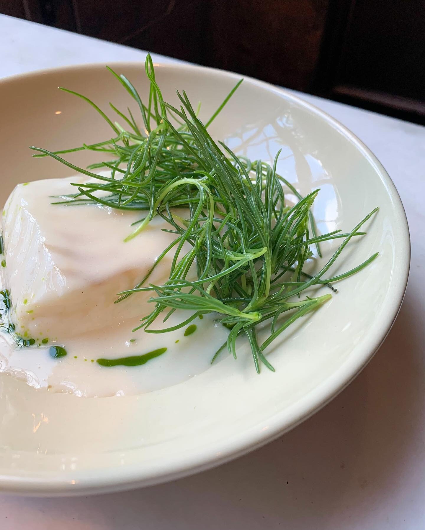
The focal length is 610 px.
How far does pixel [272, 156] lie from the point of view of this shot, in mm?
Pixel [272, 156] is at a depth of 253 mm.
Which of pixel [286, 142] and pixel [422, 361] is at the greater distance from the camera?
Between pixel [286, 142] and pixel [422, 361], the object deeper in the scene is pixel [286, 142].
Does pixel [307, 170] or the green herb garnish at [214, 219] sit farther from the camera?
Of pixel [307, 170] and the green herb garnish at [214, 219], the more distant from the viewpoint is pixel [307, 170].
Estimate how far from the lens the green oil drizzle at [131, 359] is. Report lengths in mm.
The green oil drizzle at [131, 359] is at a depth of 204 mm.
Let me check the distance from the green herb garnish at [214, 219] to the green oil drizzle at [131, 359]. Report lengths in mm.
Straight-line distance, the green herb garnish at [214, 219] to the green oil drizzle at [131, 359]: 54 mm.
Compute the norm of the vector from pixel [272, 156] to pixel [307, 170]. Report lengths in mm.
In the real scene, pixel [272, 156] and pixel [307, 170] are separated by 22 mm, point to point.
